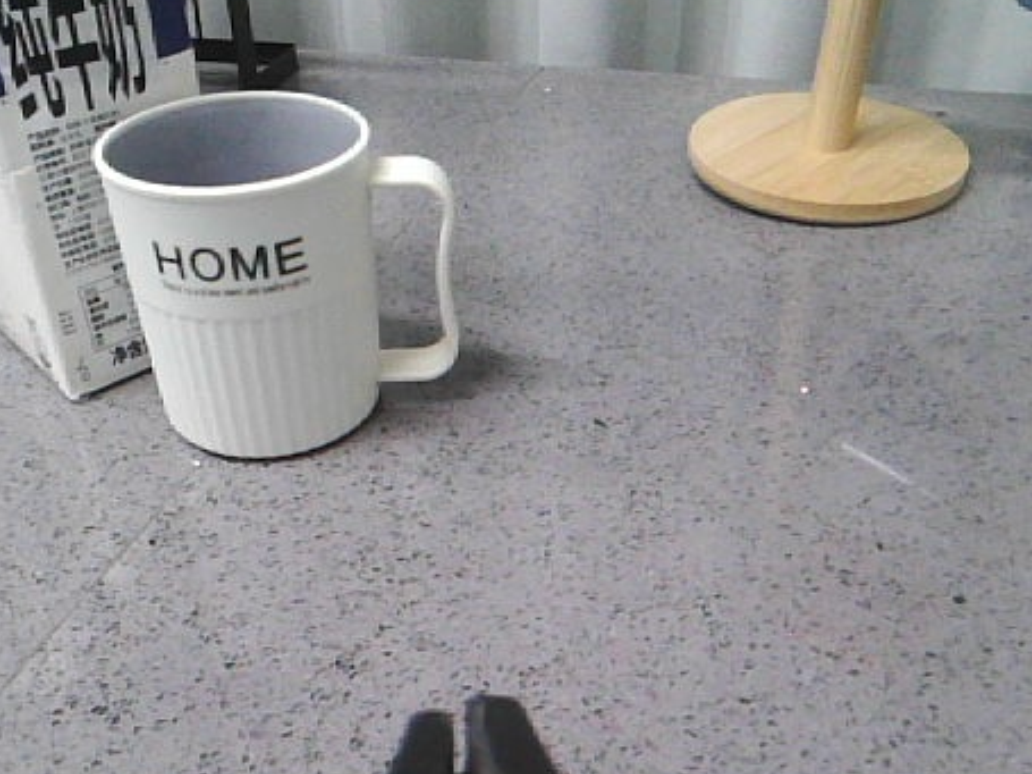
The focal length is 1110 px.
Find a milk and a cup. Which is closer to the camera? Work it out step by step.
Milk: pixel (48, 157), depth: about 34.1 cm
Cup: pixel (266, 271), depth: about 30.6 cm
Comparison: 30.6 < 34.1
Closer: cup
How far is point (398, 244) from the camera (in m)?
0.482
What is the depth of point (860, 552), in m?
0.315
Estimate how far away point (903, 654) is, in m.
0.284
